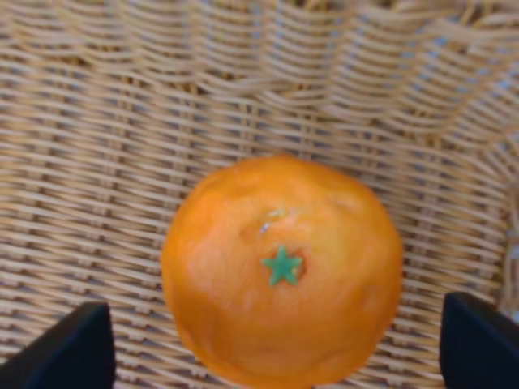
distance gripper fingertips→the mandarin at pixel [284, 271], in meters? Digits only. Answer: 0.016
